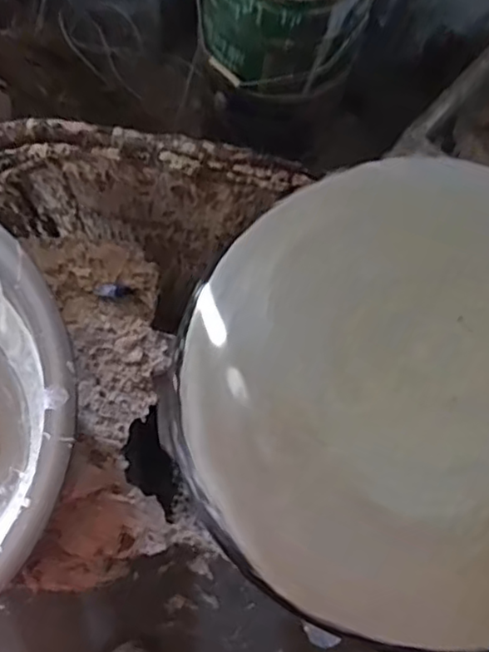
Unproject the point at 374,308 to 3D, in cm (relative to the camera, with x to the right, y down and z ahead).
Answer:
(10.2, -1.1, 55.5)

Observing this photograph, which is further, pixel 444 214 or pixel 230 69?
pixel 230 69

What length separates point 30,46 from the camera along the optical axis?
132.9 cm

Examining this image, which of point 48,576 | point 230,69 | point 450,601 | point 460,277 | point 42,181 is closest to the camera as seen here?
point 450,601

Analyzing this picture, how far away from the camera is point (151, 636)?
1254 millimetres

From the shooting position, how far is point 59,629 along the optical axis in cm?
120.6

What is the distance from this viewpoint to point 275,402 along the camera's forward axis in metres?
0.530

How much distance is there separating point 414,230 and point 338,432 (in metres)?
0.174

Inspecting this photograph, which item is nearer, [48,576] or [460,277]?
[460,277]

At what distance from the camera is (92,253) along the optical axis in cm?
84.5

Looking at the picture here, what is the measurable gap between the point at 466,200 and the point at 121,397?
16.67 inches

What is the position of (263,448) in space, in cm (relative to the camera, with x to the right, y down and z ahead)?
(1.4, 9.7, 51.9)

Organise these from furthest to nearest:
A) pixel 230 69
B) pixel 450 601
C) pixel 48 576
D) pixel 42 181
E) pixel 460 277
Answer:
pixel 230 69 > pixel 42 181 > pixel 48 576 > pixel 460 277 > pixel 450 601

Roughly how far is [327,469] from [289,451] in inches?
1.24

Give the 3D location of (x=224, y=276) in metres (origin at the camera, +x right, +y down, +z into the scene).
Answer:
(-0.018, -0.039, 0.561)

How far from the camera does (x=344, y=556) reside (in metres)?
0.492

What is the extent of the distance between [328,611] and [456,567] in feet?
0.332

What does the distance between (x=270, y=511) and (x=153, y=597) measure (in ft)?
2.909

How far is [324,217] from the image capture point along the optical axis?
1.882 feet

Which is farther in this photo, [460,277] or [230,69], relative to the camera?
[230,69]

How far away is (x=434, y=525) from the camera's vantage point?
507 millimetres

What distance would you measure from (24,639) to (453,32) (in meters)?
1.537

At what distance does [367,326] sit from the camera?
552mm
